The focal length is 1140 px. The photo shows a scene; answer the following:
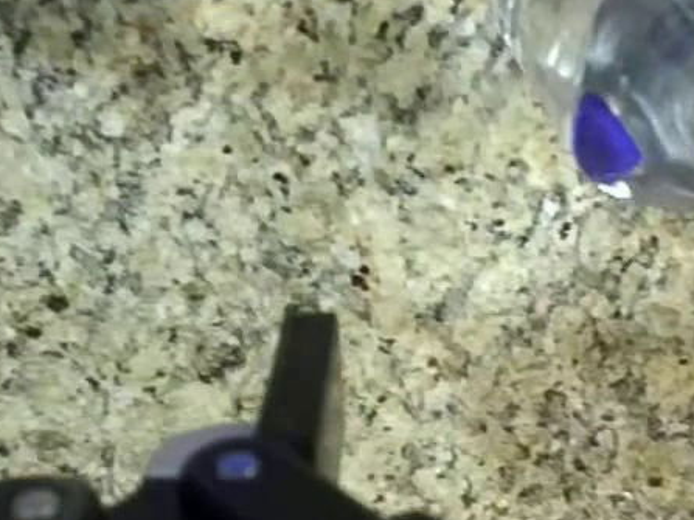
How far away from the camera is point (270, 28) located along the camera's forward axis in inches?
14.57

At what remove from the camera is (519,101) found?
385 mm

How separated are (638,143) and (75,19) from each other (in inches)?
8.01

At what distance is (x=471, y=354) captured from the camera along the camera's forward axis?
0.430m

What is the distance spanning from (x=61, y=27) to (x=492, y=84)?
0.140 meters

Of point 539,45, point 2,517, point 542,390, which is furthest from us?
point 542,390

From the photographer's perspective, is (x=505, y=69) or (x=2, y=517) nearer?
(x=2, y=517)

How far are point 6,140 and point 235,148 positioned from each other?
0.242 feet

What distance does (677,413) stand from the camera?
0.447m

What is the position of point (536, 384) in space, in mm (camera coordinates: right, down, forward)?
(74, 48, 438)

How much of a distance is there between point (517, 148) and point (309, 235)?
0.260 feet

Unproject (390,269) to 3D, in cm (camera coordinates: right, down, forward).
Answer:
(1.6, 0.3, 41.2)

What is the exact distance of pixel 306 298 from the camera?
1.364 feet

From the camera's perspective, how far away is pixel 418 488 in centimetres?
45.7

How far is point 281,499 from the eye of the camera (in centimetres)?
11.3

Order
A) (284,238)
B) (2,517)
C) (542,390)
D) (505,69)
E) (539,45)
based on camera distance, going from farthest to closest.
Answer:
(542,390), (284,238), (505,69), (539,45), (2,517)

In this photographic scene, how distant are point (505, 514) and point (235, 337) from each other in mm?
138

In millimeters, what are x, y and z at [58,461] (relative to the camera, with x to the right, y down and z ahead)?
(-108, 76, 442)

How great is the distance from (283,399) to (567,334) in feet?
1.000

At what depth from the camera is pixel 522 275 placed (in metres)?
0.416

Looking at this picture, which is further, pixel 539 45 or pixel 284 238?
pixel 284 238

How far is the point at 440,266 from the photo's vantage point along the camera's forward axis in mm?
412
